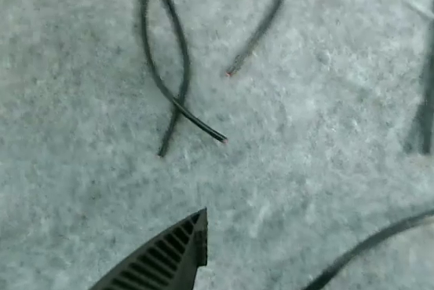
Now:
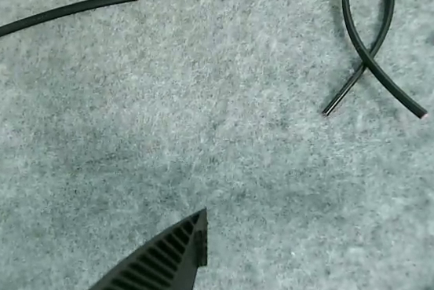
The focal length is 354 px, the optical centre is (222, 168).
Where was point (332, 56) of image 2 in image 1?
[152, 105]
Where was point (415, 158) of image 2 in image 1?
[235, 174]
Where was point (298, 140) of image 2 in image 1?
[146, 182]
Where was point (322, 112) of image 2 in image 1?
[158, 154]
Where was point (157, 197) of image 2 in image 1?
[46, 264]
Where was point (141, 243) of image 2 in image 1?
out of view
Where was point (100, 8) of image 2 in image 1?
out of view
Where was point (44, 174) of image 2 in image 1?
out of view
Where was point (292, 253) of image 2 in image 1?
hidden
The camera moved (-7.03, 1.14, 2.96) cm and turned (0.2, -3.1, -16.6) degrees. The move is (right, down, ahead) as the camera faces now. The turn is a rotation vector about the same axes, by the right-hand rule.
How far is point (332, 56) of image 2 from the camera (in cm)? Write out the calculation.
Match in image 1: (152, 105)
Lens distortion: small
Without the rotation = (152, 105) rotated by (-0.2, 3.1, 16.6) degrees = (192, 92)
Disparity in x = 192 - 332 = -140 px
Pixels from centre = 192 - 222 = -30 px
Depth = (focal length * move right - pixels from centre * move ahead) / disparity = (354 * (-7.03) - (-30) * 2.96) / (-140) = (-2488.62 - (-88.8)) / (-140) = -2399.82 / (-140) = 17.1 cm
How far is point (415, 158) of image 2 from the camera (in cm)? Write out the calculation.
Match in image 1: (235, 174)
Lens distortion: small
Without the rotation = (235, 174) rotated by (-0.2, 3.1, 16.6) degrees = (252, 181)
Disparity in x = 252 - 415 = -163 px
Pixels from centre = 252 - 222 = 30 px
Depth = (focal length * move right - pixels from centre * move ahead) / disparity = (354 * (-7.03) - 30 * 2.96) / (-163) = (-2488.62 - 88.8) / (-163) = -2577.42 / (-163) = 15.8 cm
